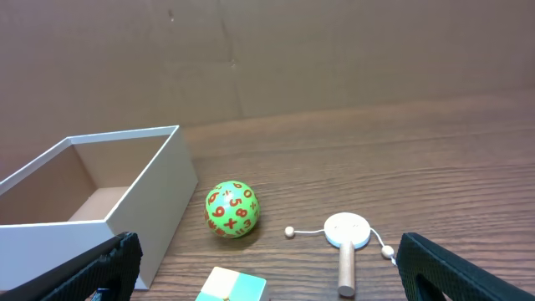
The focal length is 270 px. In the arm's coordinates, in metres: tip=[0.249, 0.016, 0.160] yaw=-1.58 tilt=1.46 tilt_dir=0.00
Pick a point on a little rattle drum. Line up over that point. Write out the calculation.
Little rattle drum: at (346, 229)
Going straight down, the gripper lands: below the picture
Error right in the picture ≈ 0.068 m
Error up in the picture ≈ 0.151 m
Picture right, in the arm's axes = (cos(yaw), sin(yaw)) = (cos(-1.58), sin(-1.58)) = (-0.009, -1.000)
Picture up, in the arm's axes = (-sin(yaw), cos(yaw)) = (1.000, -0.009)
Move = error right · picture right + error up · picture up = 0.068 · (-0.009, -1.000) + 0.151 · (1.000, -0.009) = (0.150, -0.069) m
New position = tip + move = (0.249, 0.016) + (0.150, -0.069) = (0.399, -0.053) m
Distance to move = √(0.150² + (-0.069)²) = 0.165 m
Lined up to begin with (within 0.02 m)? 0.165 ≥ 0.02, so no
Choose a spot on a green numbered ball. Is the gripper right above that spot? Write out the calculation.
Green numbered ball: at (232, 205)
Going straight down, the gripper lands: below the picture
Error right in the picture ≈ -0.054 m
Error up in the picture ≈ 0.159 m
Picture right, in the arm's axes = (cos(yaw), sin(yaw)) = (cos(-1.58), sin(-1.58)) = (-0.009, -1.000)
Picture up, in the arm's axes = (-sin(yaw), cos(yaw)) = (1.000, -0.009)
Move = error right · picture right + error up · picture up = -0.054 · (-0.009, -1.000) + 0.159 · (1.000, -0.009) = (0.159, 0.053) m
New position = tip + move = (0.249, 0.016) + (0.159, 0.053) = (0.408, 0.069) m
Distance to move = √(0.159² + 0.053²) = 0.168 m
Lined up (within 0.02 m)? 0.168 ≥ 0.02, so no
